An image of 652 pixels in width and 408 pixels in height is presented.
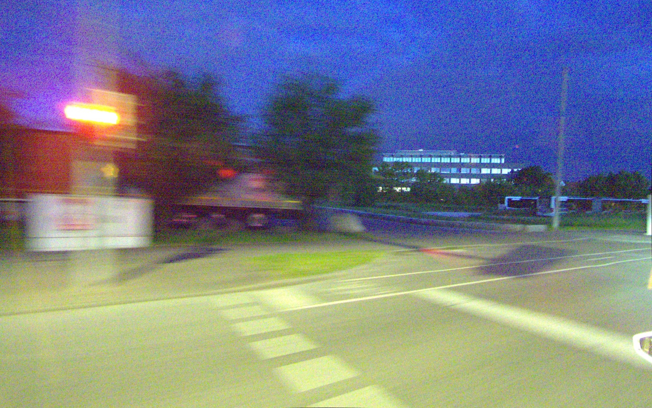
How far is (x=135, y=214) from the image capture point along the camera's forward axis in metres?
9.76

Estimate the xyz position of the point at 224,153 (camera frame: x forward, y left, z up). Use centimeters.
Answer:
(1134, 351, 173)

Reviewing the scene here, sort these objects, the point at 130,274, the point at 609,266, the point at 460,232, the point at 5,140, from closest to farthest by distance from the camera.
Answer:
the point at 130,274, the point at 609,266, the point at 5,140, the point at 460,232

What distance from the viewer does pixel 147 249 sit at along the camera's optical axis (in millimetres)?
10186

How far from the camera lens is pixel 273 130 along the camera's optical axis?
1380 centimetres

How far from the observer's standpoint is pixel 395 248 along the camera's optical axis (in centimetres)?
1219

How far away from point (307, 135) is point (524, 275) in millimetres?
8995

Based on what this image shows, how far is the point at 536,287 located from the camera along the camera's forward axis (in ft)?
22.7

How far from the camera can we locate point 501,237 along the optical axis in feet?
55.0

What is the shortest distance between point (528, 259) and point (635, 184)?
93645 millimetres

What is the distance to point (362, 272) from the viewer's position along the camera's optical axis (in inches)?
320

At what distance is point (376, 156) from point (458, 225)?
1146 centimetres

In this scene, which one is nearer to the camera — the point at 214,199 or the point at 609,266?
the point at 609,266

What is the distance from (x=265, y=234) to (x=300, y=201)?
2216 mm

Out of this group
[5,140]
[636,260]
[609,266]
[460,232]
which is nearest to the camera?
[609,266]

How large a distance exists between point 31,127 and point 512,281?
17.6 meters

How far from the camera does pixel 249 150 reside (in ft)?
45.5

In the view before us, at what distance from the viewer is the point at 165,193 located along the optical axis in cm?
1517

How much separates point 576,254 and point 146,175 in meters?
15.4

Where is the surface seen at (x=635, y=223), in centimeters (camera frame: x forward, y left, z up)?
(2774, -2547, -137)

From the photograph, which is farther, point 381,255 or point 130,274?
point 381,255

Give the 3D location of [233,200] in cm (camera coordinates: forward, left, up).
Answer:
(1587, 453, 29)

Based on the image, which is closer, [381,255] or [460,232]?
[381,255]
